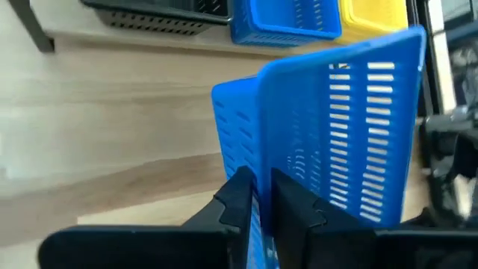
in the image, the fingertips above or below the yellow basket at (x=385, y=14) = below
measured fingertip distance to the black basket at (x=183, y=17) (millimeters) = 155
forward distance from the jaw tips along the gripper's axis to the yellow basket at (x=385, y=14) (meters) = 0.26
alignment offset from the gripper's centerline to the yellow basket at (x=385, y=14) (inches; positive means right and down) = [7, -4]
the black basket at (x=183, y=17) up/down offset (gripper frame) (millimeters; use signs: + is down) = -80
